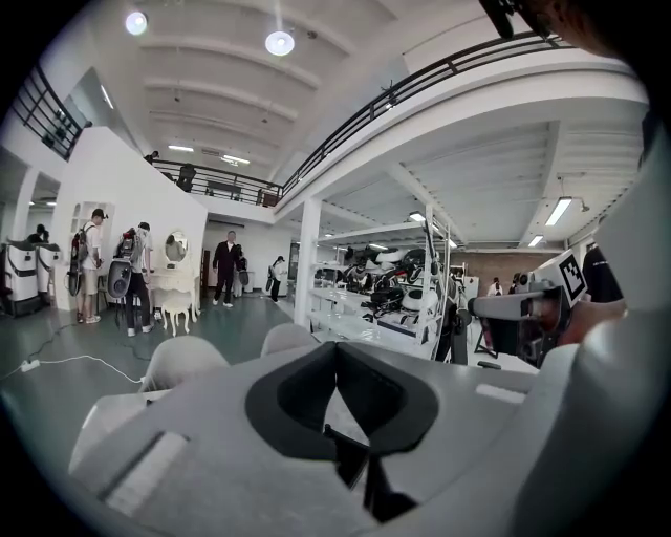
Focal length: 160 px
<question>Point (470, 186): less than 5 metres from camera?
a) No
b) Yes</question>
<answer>b</answer>
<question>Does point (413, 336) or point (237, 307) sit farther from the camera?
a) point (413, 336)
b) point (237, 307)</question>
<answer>b</answer>
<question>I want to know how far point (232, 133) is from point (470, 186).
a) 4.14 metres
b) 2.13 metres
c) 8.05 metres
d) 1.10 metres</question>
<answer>c</answer>
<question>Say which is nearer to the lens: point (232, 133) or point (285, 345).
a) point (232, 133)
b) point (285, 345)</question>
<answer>b</answer>
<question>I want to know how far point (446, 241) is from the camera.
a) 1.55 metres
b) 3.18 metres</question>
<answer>a</answer>
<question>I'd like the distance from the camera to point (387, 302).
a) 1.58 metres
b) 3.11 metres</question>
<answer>a</answer>
